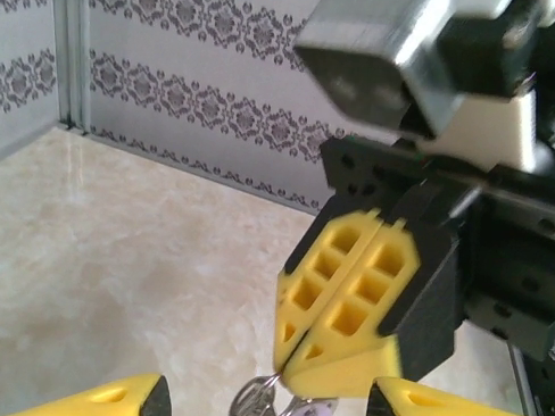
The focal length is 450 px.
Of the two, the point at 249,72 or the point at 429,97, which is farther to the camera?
the point at 249,72

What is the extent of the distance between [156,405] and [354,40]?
0.100m

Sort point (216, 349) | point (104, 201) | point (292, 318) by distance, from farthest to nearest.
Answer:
point (104, 201)
point (216, 349)
point (292, 318)

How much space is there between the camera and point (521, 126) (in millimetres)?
140

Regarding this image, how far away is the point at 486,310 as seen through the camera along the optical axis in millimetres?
172

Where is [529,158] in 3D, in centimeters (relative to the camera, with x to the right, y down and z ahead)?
(8.3, -1.6, 15.0)

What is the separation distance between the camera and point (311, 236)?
167 mm

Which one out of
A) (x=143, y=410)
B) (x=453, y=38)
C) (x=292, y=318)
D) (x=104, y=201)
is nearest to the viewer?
(x=143, y=410)

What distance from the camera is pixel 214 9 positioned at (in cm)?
64.7

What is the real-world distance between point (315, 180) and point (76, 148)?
0.375 m

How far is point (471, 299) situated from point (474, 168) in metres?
0.051

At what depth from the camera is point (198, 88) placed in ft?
2.334

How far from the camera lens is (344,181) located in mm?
194

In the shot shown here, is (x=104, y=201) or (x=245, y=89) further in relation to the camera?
(x=245, y=89)

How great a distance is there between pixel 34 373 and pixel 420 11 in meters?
0.402

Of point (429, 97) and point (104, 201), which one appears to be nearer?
point (429, 97)

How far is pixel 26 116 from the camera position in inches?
26.87

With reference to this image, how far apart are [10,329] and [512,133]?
1.413 ft

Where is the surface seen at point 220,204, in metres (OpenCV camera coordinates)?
(-0.082, -0.005, 0.639)

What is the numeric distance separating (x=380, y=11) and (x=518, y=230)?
8.7 cm

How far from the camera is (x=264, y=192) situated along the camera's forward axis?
2.549 ft

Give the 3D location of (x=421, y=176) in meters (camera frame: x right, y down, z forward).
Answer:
(0.051, -0.011, 0.160)

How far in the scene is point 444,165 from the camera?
0.164 metres
